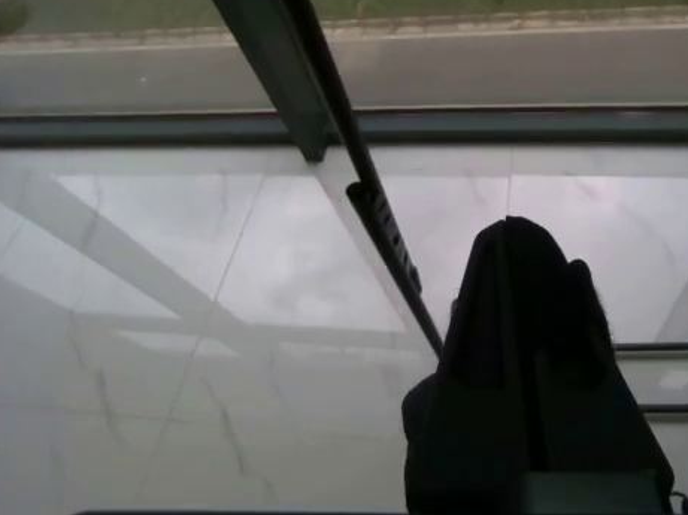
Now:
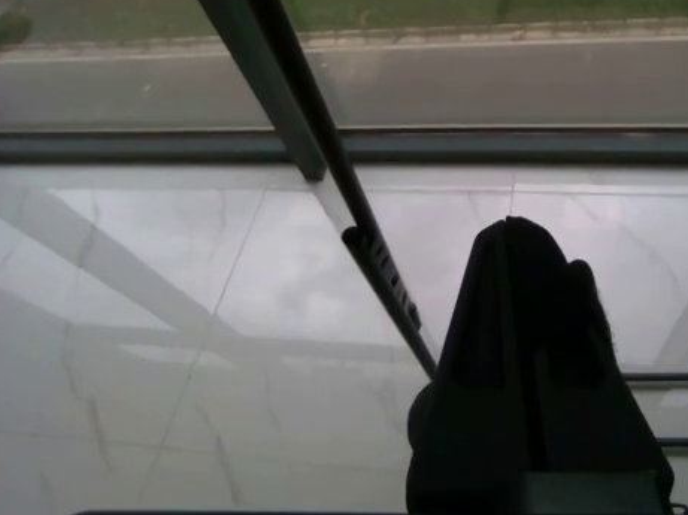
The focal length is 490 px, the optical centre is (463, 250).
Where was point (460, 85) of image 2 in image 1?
[458, 67]
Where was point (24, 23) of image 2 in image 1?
[20, 12]
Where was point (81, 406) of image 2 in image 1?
[88, 386]
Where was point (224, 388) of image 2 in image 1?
[229, 367]
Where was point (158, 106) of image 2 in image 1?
[158, 92]
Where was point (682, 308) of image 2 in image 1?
[678, 282]
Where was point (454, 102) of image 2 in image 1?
[452, 84]
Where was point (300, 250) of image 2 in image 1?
[302, 231]
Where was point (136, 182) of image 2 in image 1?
[137, 168]
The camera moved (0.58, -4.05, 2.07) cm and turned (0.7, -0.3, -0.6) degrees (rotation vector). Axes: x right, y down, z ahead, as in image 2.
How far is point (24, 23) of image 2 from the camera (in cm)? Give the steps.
In image 1: (20, 12)
Lens distortion: small
With the camera's turn undone = (20, 12) rotated by (-0.7, 0.3, 0.6) degrees = (30, 16)
Disparity in y = 16 - 23 = -7 px, too small to triangulate
Depth by eye ≈ 127.9 cm
